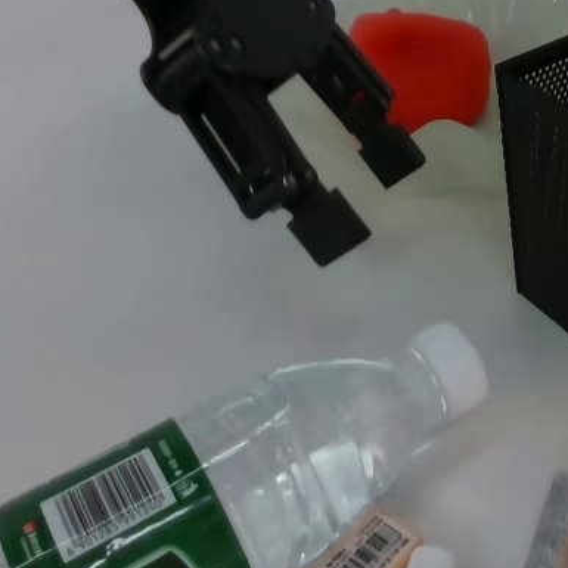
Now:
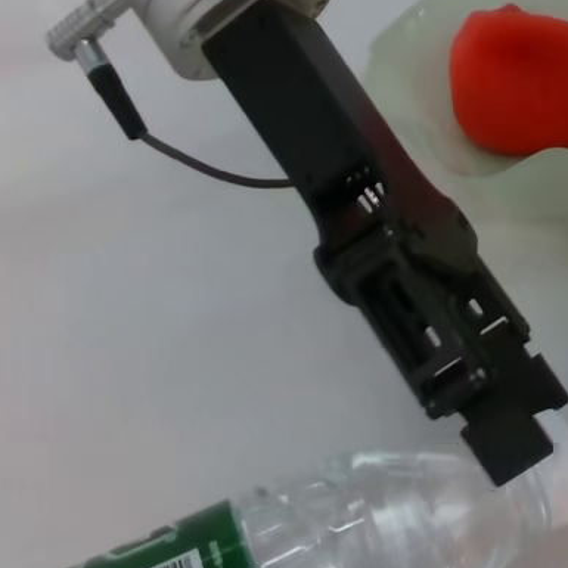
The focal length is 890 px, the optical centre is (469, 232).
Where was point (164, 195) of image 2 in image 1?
[79, 201]
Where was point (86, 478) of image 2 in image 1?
[32, 443]
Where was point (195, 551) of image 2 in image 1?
[147, 449]
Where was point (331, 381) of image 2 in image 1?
[254, 341]
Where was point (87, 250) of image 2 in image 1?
[10, 253]
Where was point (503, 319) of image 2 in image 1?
moved
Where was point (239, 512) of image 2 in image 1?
[182, 426]
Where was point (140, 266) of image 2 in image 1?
[63, 263]
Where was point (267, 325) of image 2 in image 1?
[190, 301]
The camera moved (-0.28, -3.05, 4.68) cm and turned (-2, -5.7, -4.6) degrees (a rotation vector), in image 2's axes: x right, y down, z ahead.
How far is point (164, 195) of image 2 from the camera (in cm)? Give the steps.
Match in image 1: (79, 201)
Lens distortion: small
With the camera's turn undone = (79, 201) rotated by (2, 5.7, 4.6) degrees = (184, 145)
Disparity in y = 145 - 195 = -50 px
Pixels from centre = 145 - 232 = -87 px
Depth = (focal length * move down - pixels from centre * move ahead) / disparity = (890 * (-3.05) - (-87) * 4.68) / (-50) = (-2714.5 - (-407.16)) / (-50) = -2307.34 / (-50) = 46.1 cm
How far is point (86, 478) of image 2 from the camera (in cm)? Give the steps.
Match in image 1: (32, 443)
Lens distortion: too large to triangulate
Estimated depth ~ 31.8 cm
